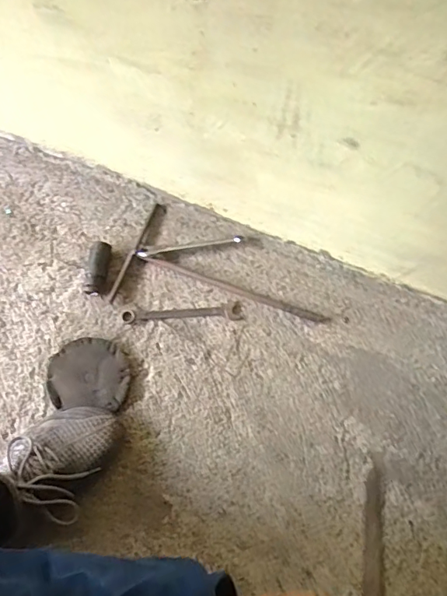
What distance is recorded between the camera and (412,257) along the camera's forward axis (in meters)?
0.675

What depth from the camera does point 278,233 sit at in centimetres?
75.8

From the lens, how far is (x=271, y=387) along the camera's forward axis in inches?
27.74

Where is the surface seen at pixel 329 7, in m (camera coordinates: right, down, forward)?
(0.077, -0.217, 0.387)

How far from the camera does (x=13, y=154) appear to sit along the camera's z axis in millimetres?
801

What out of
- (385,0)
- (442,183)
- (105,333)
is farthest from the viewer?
(105,333)

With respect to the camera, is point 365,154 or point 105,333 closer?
point 365,154

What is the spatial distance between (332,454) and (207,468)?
0.559 feet

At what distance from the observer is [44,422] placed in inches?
25.04

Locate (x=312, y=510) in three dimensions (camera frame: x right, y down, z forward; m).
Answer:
(0.114, 0.281, 0.656)

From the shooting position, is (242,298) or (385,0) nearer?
(385,0)

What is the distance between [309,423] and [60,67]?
1.839 ft

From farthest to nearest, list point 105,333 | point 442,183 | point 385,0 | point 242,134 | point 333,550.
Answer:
point 105,333 > point 333,550 > point 242,134 > point 442,183 > point 385,0

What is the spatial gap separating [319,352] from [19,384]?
43.3 cm

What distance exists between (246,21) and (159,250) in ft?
1.257

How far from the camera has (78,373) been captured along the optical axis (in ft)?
2.237

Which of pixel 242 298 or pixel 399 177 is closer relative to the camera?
pixel 399 177

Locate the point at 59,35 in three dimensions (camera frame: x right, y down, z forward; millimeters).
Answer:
(-179, -283, 534)

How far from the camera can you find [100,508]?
2.120 ft

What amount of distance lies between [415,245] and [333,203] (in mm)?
119

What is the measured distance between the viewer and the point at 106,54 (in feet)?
1.713

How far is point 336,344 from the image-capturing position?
2.386 ft

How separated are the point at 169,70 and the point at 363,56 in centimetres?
19.8
